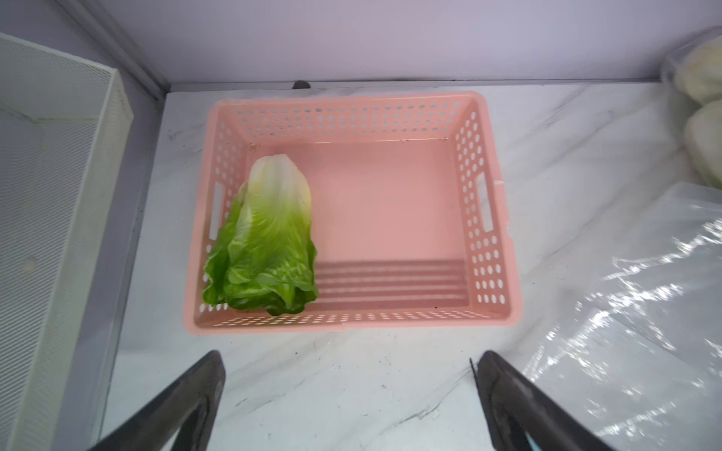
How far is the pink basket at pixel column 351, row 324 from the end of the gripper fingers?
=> The gap is 15.7 centimetres.
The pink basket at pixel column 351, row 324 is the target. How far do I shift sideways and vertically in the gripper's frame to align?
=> Move 0.4 centimetres to the left and 10.6 centimetres down.
